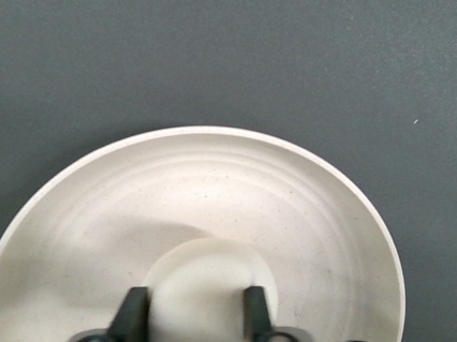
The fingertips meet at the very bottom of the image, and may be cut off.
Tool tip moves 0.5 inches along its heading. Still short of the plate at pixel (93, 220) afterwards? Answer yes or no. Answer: yes
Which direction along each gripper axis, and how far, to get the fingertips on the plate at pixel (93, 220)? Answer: left: 5 centimeters, up: 4 centimeters, forward: 3 centimeters
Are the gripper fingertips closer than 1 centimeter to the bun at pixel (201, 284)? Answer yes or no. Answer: no
